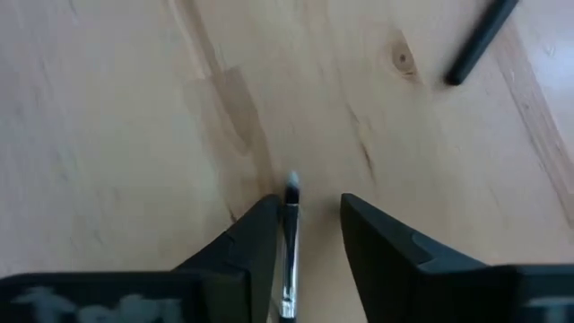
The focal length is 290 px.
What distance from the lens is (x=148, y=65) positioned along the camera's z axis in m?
0.108

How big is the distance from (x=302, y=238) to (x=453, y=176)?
6.2 centimetres

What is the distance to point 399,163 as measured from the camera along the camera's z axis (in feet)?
0.360

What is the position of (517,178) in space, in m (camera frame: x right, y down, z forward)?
(0.090, 0.008, 0.111)

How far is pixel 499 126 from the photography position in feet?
0.366

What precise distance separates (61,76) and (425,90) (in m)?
0.137

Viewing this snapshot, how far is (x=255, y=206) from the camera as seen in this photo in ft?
0.305

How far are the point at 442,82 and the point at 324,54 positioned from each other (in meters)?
0.047

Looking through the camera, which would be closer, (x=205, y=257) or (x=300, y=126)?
(x=205, y=257)

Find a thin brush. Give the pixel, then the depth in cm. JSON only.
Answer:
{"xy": [291, 256], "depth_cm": 10.6}

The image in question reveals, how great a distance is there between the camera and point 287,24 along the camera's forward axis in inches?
4.34

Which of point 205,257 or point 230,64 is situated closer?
point 205,257

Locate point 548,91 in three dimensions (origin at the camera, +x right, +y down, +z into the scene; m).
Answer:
(0.103, -0.026, 0.113)

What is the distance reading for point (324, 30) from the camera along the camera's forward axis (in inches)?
4.35

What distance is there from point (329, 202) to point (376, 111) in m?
0.038

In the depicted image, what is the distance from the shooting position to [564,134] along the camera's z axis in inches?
4.42

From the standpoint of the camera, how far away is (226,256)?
6.3cm

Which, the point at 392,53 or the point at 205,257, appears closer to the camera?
the point at 205,257
